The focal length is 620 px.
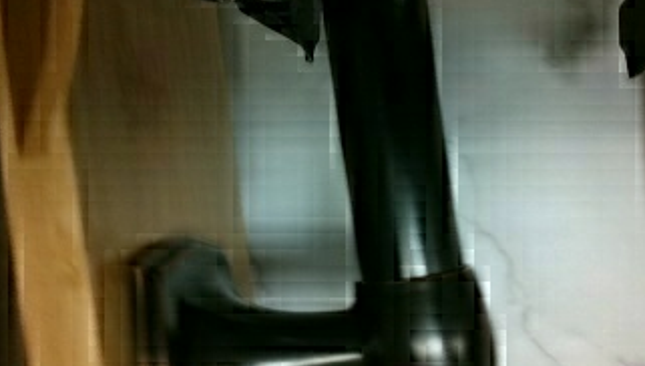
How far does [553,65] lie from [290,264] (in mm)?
111

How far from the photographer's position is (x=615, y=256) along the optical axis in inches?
7.85

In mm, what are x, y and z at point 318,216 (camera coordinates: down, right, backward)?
(11, -1, -213)

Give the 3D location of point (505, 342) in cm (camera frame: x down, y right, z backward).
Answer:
(5.3, 6.1, -20.5)

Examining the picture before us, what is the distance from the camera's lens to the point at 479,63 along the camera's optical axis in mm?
206

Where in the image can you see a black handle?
[384,145]

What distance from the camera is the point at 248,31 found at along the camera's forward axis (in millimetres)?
217

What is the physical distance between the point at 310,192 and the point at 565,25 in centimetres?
10.2

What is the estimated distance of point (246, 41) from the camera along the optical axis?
21.7cm

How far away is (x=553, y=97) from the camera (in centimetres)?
20.3

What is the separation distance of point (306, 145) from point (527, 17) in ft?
0.281

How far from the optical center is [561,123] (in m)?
0.202

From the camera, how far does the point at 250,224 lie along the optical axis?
21.6cm

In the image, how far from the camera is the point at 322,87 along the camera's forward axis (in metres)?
0.214

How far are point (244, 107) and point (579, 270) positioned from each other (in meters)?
0.126
